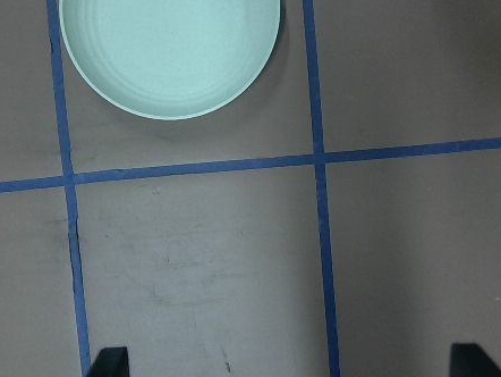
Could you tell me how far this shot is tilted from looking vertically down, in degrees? 5°
